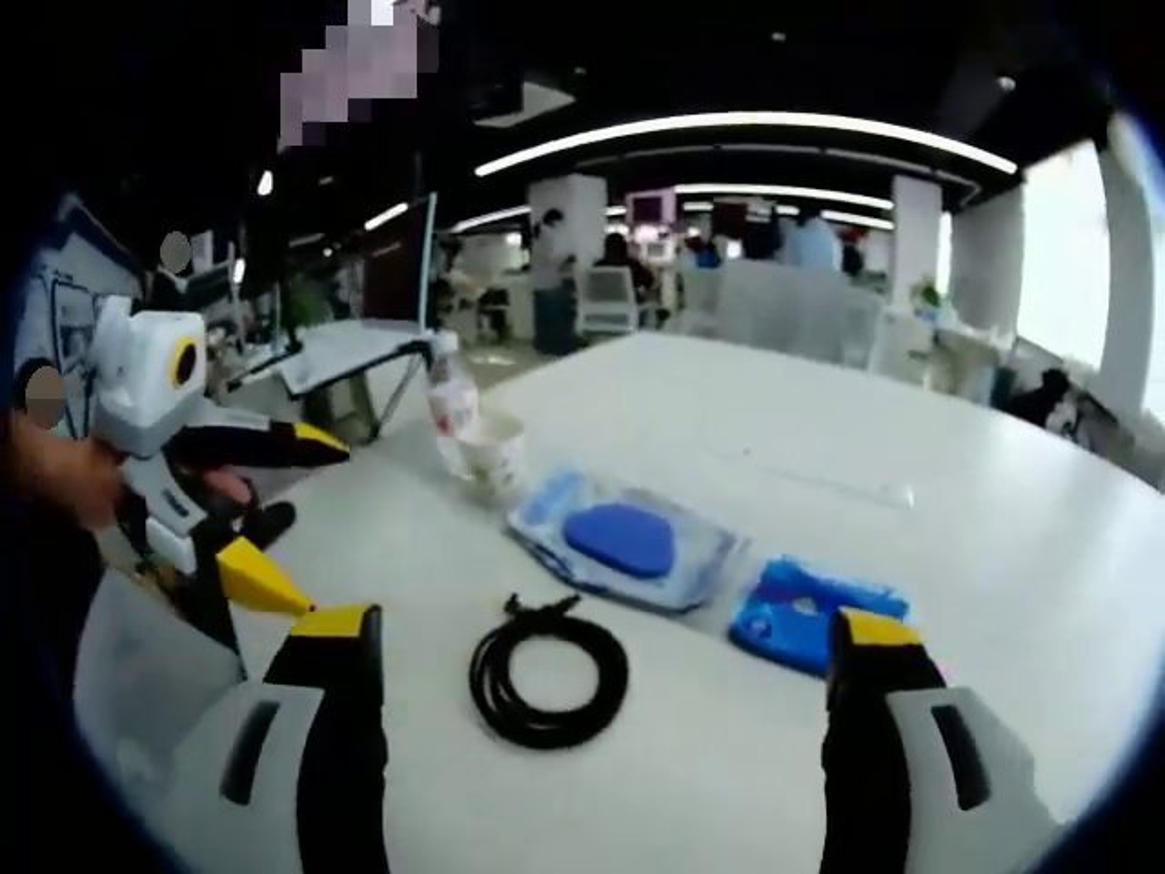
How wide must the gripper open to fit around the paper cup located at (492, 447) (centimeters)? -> approx. 6.4 centimeters
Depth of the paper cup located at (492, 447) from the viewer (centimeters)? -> approx. 37.3 centimeters
